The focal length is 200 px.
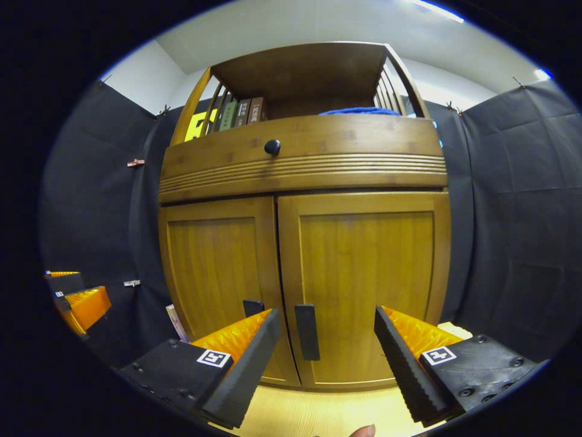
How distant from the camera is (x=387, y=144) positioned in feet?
0.830

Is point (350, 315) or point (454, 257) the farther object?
point (454, 257)

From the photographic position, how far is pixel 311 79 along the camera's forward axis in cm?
54.9

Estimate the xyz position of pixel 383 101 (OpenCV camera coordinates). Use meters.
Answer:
(0.318, -0.504, 0.543)

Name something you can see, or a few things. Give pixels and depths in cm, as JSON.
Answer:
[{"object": "round dark knob", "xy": [272, 145], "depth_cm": 27.3}]

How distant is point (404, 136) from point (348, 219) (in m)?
0.181

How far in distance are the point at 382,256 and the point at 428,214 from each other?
0.103 m

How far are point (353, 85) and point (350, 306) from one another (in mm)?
824

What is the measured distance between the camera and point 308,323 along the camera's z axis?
9.87 inches

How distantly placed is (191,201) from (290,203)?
0.620ft

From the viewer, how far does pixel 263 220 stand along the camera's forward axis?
291mm

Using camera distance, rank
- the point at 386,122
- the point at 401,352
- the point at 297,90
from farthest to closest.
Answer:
the point at 297,90 > the point at 386,122 > the point at 401,352

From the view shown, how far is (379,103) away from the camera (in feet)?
1.878

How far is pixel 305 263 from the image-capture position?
0.275 meters

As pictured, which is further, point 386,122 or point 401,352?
point 386,122

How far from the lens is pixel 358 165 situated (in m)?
0.261

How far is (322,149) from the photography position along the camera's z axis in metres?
0.274

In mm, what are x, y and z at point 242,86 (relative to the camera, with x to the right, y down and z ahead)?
(-215, -563, 566)
